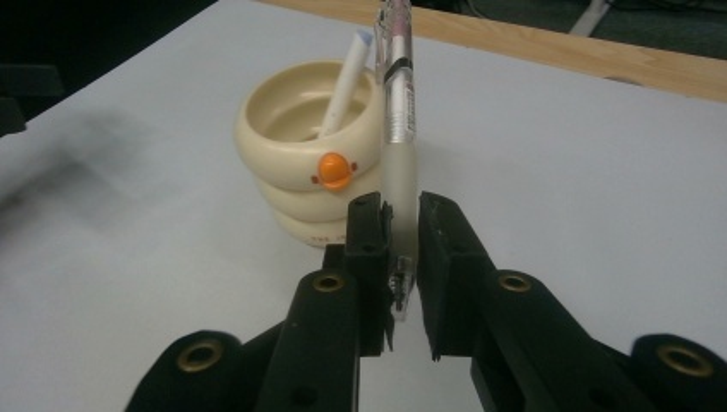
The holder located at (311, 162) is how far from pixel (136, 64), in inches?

about 16.7 inches

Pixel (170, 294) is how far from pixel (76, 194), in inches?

about 6.7 inches

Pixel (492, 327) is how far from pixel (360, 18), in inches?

about 20.7 inches

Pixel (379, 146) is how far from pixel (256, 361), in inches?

about 6.4 inches

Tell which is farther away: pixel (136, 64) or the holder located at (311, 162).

pixel (136, 64)

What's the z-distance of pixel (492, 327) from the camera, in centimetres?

about 6.6 centimetres

